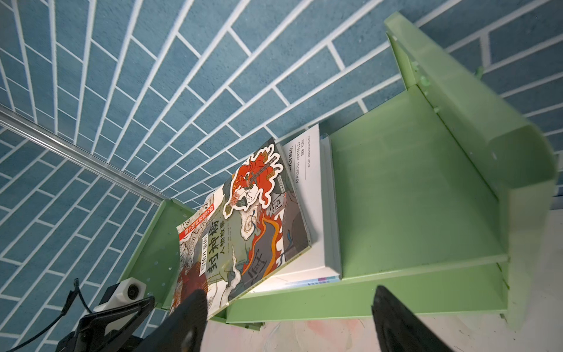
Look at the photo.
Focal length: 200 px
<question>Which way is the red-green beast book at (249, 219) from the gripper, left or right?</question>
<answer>Hmm, left.</answer>
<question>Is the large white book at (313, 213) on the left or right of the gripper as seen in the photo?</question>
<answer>I'm going with right.</answer>
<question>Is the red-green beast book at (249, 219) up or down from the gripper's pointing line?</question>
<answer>The gripper should go down.</answer>
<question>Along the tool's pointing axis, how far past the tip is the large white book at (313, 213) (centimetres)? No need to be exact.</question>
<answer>10 cm forward.</answer>
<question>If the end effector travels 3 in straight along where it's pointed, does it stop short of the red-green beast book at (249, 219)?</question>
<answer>Yes.</answer>
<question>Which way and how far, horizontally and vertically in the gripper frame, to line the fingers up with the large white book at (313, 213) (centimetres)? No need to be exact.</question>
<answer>Go 3 cm right and 2 cm down.</answer>
